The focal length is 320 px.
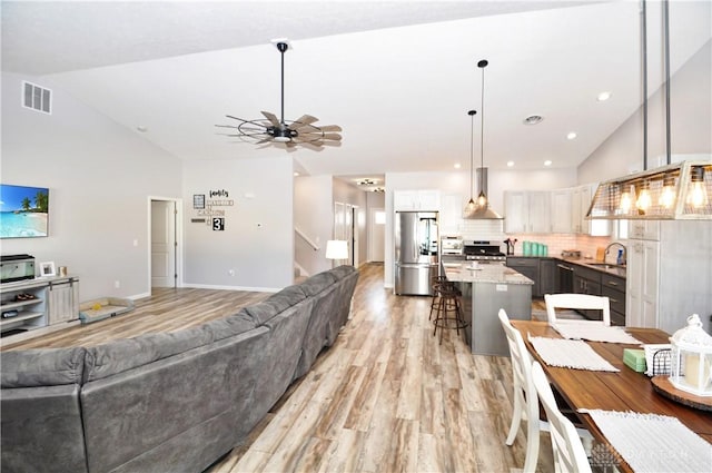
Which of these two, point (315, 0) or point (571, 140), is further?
point (571, 140)

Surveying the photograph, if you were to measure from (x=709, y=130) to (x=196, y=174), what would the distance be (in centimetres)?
854

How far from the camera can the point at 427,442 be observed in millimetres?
2260

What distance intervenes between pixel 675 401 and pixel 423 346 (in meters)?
2.79

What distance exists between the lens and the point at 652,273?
136 inches

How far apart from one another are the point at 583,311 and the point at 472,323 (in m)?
2.95

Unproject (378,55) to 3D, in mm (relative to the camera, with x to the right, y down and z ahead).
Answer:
(267, -2125, 3766)

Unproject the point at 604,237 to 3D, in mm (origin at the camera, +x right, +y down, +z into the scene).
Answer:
(4515, 20, 5836)

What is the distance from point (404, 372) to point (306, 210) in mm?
5767

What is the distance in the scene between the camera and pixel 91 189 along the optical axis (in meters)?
5.55

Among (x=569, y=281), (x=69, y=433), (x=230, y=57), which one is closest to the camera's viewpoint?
(x=69, y=433)

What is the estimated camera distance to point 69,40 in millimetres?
3244

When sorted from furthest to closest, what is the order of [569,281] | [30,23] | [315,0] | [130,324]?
[569,281] > [130,324] > [30,23] > [315,0]

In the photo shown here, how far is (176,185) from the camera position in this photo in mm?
7367

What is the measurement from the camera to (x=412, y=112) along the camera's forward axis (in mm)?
5051

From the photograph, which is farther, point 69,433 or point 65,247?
point 65,247

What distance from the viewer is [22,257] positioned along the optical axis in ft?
14.6

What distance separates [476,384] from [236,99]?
4.95m

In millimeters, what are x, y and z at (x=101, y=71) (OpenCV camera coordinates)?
(-3615, -2341, 4570)

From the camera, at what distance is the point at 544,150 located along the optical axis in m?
6.11

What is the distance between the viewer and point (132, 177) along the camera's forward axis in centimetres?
629

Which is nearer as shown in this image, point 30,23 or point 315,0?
point 315,0

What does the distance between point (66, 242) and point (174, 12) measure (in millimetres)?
4473
